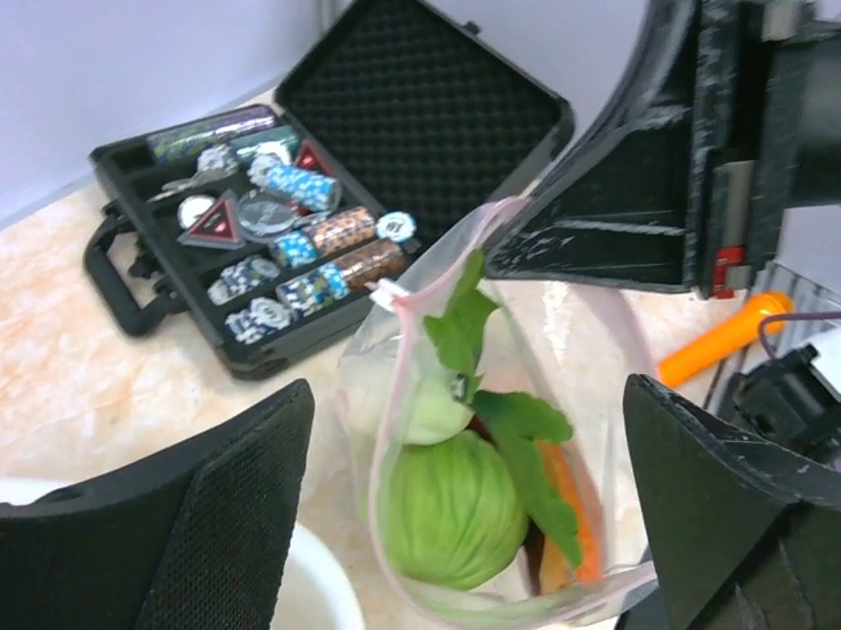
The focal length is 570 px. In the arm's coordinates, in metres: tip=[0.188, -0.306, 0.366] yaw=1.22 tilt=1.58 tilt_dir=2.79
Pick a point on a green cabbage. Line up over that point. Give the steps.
Green cabbage: pixel (432, 488)
Where the gripper would land: below the picture
Offset right in the picture ~ -0.001 m
Offset up in the picture ~ 0.026 m
Picture right, in the arm's axes = (cos(yaw), sin(yaw)) = (cos(1.22), sin(1.22)) = (0.344, 0.939)
Picture up, in the arm's axes = (-sin(yaw), cos(yaw)) = (-0.939, 0.344)
Move = offset right * picture right + offset up * picture up = -0.001 * (0.344, 0.939) + 0.026 * (-0.939, 0.344) = (-0.025, 0.008) m
Goal = tip + move = (0.188, -0.306) + (-0.025, 0.008) = (0.163, -0.298) m
Length of the move = sqrt((-0.025)**2 + 0.008**2) = 0.026 m
Lined up to begin with (within 0.02 m)? 0.026 >= 0.02, so no
